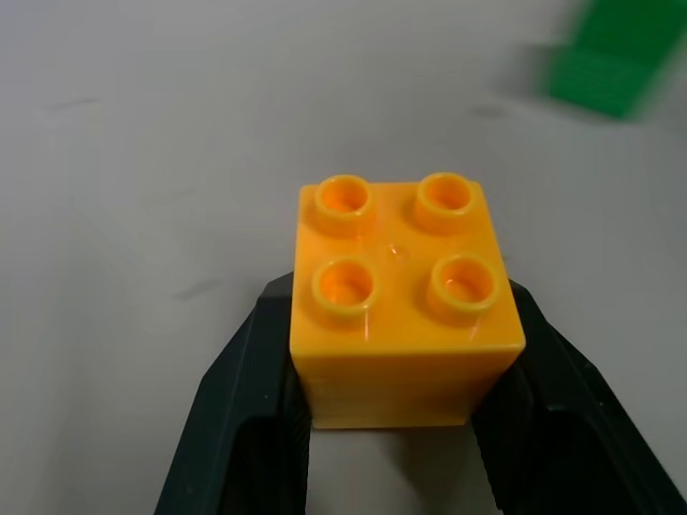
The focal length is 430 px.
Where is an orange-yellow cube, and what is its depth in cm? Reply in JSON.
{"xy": [406, 329], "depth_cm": 6.2}
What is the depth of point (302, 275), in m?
0.07
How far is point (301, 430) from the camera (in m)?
0.07
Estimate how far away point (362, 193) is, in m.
0.08
